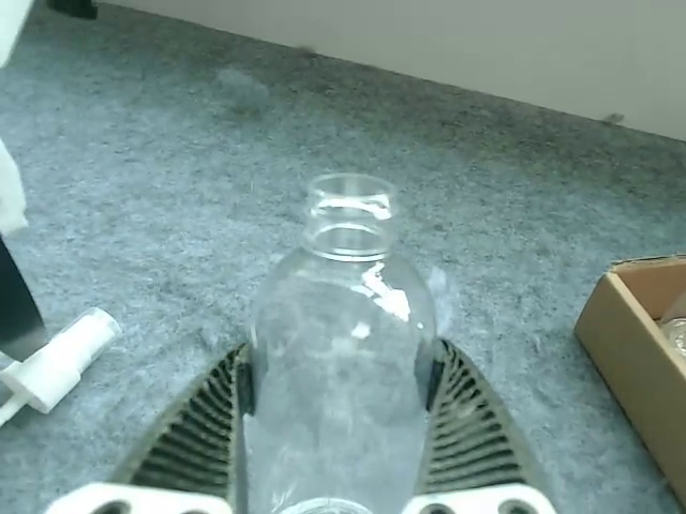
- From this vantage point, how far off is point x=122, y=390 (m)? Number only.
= 0.197
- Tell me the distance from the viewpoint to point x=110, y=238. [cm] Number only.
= 26.0
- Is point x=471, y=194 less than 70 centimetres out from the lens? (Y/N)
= Y
